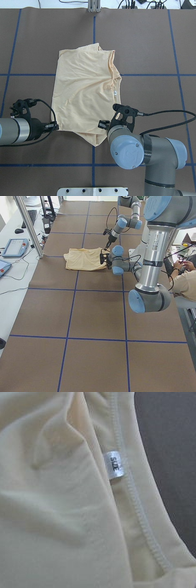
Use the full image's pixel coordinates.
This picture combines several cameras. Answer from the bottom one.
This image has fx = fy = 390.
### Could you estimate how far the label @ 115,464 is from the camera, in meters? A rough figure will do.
around 0.25 m

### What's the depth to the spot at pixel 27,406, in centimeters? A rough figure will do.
around 28 cm

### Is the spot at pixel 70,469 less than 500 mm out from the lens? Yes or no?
yes

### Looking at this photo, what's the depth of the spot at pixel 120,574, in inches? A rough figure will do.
around 8 in

